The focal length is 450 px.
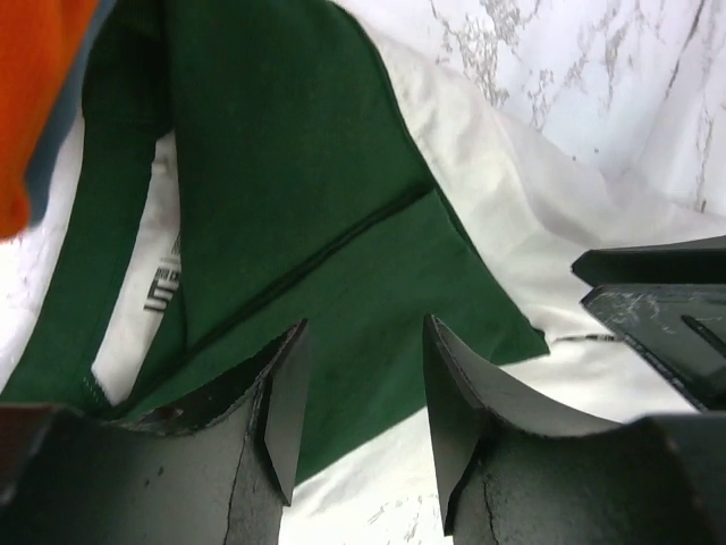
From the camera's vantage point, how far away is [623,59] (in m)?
0.291

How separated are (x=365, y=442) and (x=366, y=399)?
1.00 inches

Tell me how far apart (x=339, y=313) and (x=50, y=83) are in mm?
146

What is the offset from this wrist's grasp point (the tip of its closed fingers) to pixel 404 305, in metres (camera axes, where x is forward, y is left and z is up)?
(0.087, -0.020, 0.002)

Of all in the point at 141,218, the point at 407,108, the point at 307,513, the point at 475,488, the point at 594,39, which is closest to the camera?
the point at 475,488

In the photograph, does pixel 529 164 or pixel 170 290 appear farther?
pixel 529 164

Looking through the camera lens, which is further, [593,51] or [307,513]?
[593,51]

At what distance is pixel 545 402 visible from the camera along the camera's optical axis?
3.16 inches

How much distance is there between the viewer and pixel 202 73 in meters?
0.167

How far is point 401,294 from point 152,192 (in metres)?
0.126

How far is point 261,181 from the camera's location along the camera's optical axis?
0.192m

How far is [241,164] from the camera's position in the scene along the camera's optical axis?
7.32 inches

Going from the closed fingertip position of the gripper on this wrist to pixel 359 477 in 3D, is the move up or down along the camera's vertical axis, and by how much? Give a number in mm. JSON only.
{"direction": "down", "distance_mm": 103}

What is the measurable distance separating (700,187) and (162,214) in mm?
418

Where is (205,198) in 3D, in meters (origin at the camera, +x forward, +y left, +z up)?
(0.183, 0.068, 0.031)

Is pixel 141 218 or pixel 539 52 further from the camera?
pixel 539 52

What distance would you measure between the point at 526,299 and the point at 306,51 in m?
0.193

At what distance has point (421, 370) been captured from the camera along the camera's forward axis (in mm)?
246

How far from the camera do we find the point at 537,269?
0.925 ft

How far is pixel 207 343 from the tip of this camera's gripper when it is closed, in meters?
0.085

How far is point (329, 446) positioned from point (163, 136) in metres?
0.166

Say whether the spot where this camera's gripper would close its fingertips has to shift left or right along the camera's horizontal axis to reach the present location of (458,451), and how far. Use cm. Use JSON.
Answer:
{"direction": "right", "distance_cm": 2.0}

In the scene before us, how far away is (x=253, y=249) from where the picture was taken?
0.198 metres

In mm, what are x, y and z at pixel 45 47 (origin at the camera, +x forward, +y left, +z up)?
(136, 100, 70)

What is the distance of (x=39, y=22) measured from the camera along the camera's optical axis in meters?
0.133

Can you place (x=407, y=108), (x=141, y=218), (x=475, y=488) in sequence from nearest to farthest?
1. (x=475, y=488)
2. (x=141, y=218)
3. (x=407, y=108)

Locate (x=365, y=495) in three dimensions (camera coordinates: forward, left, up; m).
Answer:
(0.272, 0.002, -0.136)
